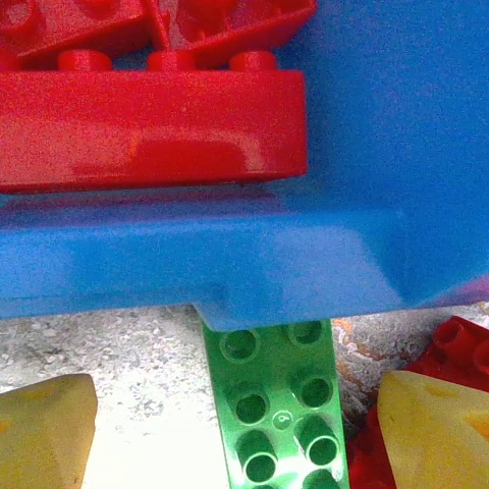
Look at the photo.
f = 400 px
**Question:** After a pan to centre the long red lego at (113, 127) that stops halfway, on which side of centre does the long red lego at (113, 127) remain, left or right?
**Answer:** left

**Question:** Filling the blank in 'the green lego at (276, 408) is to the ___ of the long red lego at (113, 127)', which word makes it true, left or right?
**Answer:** right

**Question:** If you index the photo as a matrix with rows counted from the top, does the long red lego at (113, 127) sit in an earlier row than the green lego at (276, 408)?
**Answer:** yes

